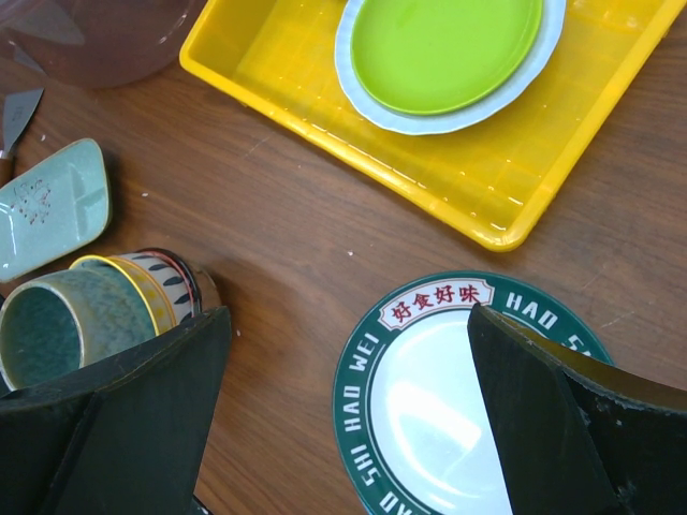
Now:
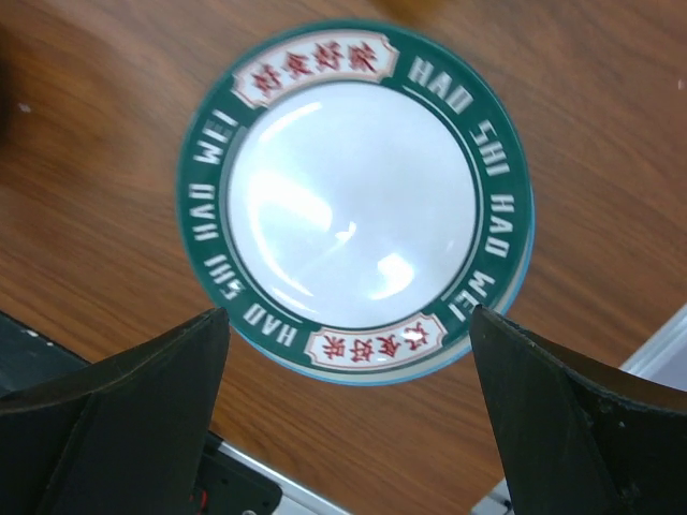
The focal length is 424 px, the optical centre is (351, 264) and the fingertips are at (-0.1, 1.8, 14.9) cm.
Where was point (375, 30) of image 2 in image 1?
[477, 277]
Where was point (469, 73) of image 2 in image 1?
[553, 302]
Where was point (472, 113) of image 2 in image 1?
[559, 328]
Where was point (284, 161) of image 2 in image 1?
[414, 369]
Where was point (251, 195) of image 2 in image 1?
[388, 396]
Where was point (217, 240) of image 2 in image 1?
[360, 432]
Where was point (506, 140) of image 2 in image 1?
[592, 349]
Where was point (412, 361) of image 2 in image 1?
out of view
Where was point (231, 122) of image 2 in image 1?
[375, 341]
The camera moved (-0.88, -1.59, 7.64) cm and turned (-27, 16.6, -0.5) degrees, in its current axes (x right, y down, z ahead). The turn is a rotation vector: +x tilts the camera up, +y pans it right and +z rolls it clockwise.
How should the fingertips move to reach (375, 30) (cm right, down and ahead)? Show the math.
Same point in image 1: (477, 277)
Lens distortion: small, but the point shifts too little to triangulate reliably
Depth ≈ 20.8 cm
Right of the camera = (x - centre x) · depth / focal length = (375 - 351) · 20.8 / 424 = 1.2 cm
Down from the camera = (y - centre y) · depth / focal length = (30 - 264) · 20.8 / 424 = -11.5 cm
Offset = (right, down, depth) - fingertips = (1.2, -11.5, 20.8) - (-0.1, 1.8, 14.9) = (1.3, -13.3, 5.9) cm
Between the fingers? no
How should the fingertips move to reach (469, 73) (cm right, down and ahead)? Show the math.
Same point in image 1: (553, 302)
Lens distortion: small
Without the rotation = (553, 302) rotated by (27, -16.6, 0.5) degrees = (424, 100)
Disparity in x = 424 - 469 = -45 px
Pixels from centre = 424 - 351 = 73 px
Depth = (focal length · move right - pixels from centre · move ahead) / disparity = (424 · (-0.88) - 73 · 7.64) / (-45) = (-373.12 - 557.72) / (-45) = -930.84 / (-45) = 20.7 cm
Right of the camera = (x - centre x) · depth / focal length = (469 - 351) · 20.7 / 424 = 5.8 cm
Down from the camera = (y - centre y) · depth / focal length = (73 - 264) · 20.7 / 424 = -9.3 cm
Offset = (right, down, depth) - fingertips = (5.8, -9.3, 20.7) - (-0.1, 1.8, 14.9) = (5.9, -11.1, 5.8) cm
Between the fingers? no
